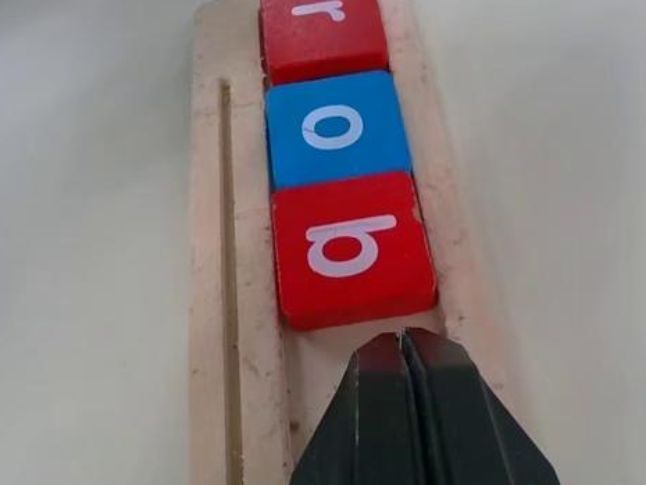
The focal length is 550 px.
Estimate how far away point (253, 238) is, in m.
0.12
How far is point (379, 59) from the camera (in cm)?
13.3
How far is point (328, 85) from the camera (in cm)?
12.8
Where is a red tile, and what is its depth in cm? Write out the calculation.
Pixel: (349, 235)
Endpoints: (277, 262), (425, 239)
Span in pixels = √((425 - 277)² + (262 - 239)²) = 150 px
True span ≈ 2.9 cm
Depth = focal length · true span / span in pixels = 550 · 2.9 / 150 = 10.6 cm
